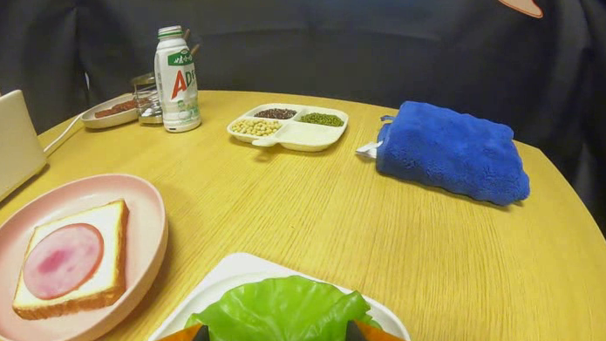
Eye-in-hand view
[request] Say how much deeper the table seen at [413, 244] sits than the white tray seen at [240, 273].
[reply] Roughly 1.6in
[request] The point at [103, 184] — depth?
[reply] Roughly 10.0in
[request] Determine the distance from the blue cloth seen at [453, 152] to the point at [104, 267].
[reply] Roughly 13.4in
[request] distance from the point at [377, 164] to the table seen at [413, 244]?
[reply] Roughly 5.0in
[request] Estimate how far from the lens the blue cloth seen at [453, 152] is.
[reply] Roughly 10.9in
